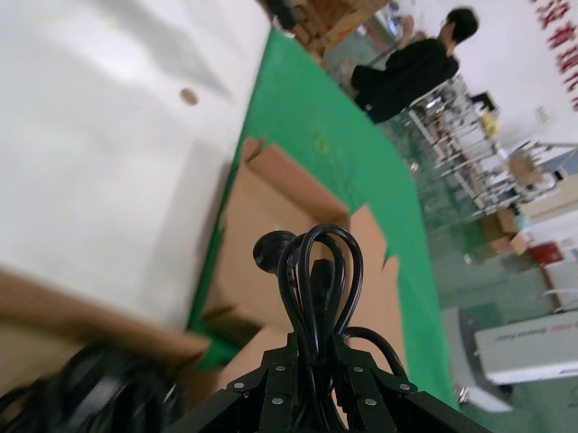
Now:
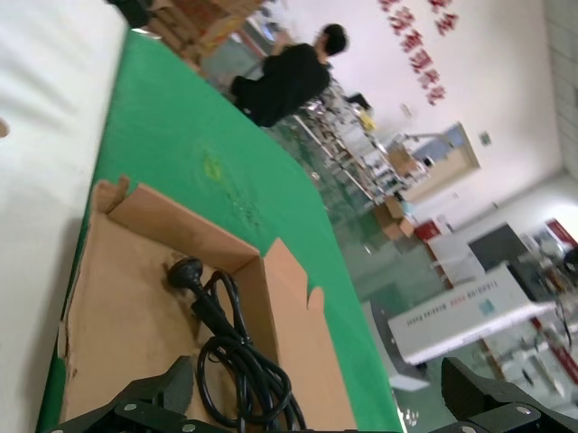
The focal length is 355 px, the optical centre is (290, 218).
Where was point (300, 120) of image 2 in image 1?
[414, 117]
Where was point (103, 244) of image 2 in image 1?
[242, 181]
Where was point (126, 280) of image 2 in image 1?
[253, 208]
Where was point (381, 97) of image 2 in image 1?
[513, 98]
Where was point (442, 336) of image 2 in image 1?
[535, 362]
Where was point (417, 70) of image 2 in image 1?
[564, 69]
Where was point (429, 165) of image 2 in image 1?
[560, 179]
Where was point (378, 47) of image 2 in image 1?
[518, 42]
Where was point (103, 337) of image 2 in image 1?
[237, 237]
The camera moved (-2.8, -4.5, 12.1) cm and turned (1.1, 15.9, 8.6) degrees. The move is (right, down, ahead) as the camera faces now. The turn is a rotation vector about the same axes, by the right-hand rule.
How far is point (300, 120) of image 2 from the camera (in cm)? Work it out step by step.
In image 1: (414, 117)
Lens distortion: small
With the camera's turn undone = (414, 117) rotated by (-1.1, -15.9, -8.6) degrees = (296, 120)
Shift in x = 296 - 300 = -4 px, too small to triangulate
Depth ≈ 459.8 cm
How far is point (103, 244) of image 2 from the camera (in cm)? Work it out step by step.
In image 1: (242, 181)
Lens distortion: small
With the camera's turn undone = (242, 181) rotated by (-1.1, -15.9, -8.6) degrees = (130, 201)
Shift in y = 201 - 244 = -43 px
Pixels from centre = 201 - 218 = -17 px
Depth = (focal length · move down - pixels from centre · move ahead) / shift = (355 · (-4.5) - (-17) · 12.1) / (-43) = (-1597.5 - (-205.7)) / (-43) = -1391.8 / (-43) = 32.4 cm
